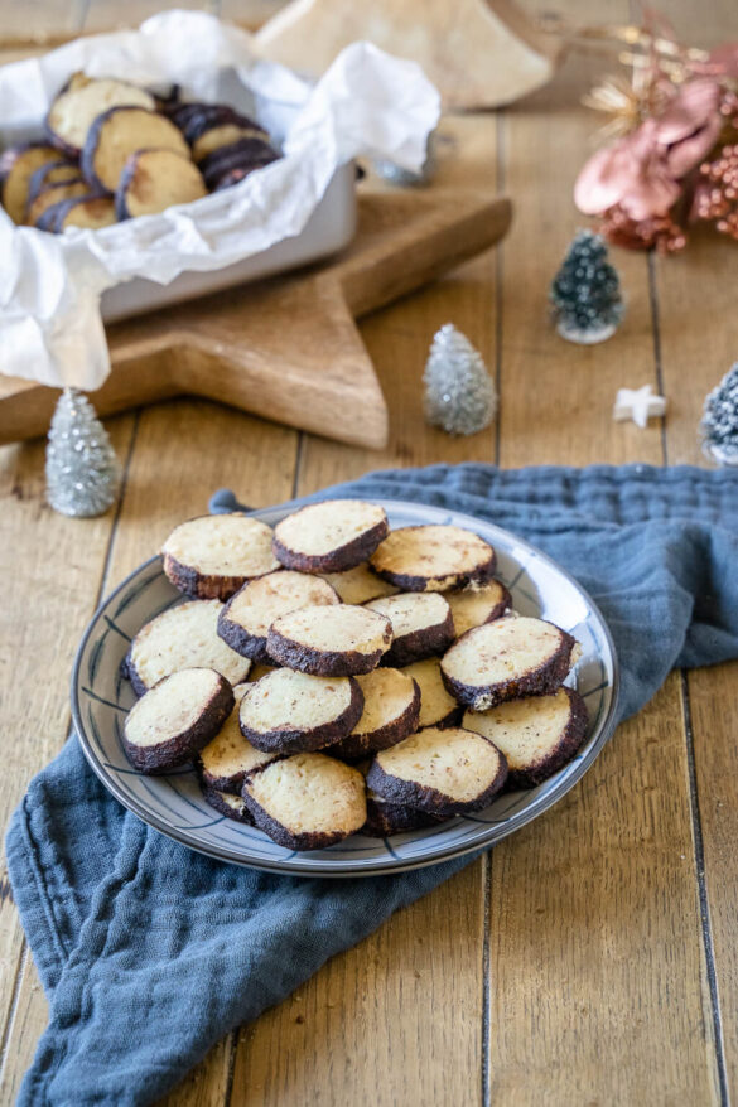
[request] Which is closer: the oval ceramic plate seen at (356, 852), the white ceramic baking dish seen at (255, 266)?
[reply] The oval ceramic plate.
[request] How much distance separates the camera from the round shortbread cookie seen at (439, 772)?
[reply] Roughly 62.7 centimeters.
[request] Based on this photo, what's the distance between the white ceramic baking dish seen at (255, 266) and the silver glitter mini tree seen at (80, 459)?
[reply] Roughly 14.5 centimeters.
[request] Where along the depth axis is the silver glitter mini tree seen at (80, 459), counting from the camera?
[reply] Roughly 81.7 centimeters.
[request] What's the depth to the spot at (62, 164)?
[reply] Roughly 92.6 centimeters.
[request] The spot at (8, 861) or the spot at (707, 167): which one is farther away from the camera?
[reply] The spot at (707, 167).
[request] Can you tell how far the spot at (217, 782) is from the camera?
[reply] Roughly 63.8 centimeters.
